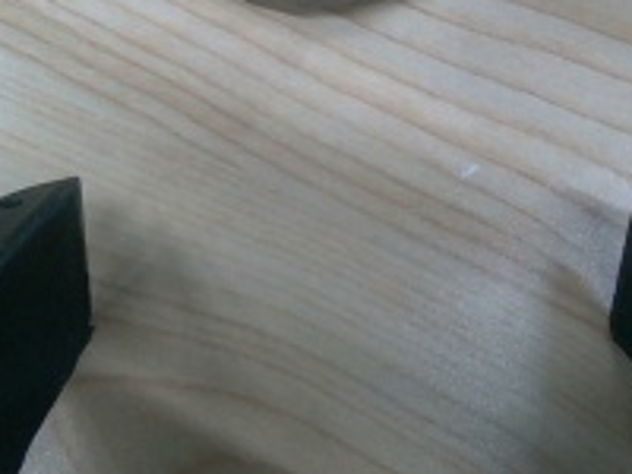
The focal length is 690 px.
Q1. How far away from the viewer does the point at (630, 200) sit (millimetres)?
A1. 113 millimetres

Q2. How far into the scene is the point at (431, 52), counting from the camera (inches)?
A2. 4.9 inches

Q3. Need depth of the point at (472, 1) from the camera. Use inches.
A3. 5.1 inches

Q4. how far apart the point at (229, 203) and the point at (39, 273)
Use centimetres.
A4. 4.0 centimetres

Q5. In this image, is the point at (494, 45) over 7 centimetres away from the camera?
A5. yes

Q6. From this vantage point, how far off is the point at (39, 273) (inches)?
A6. 3.0 inches

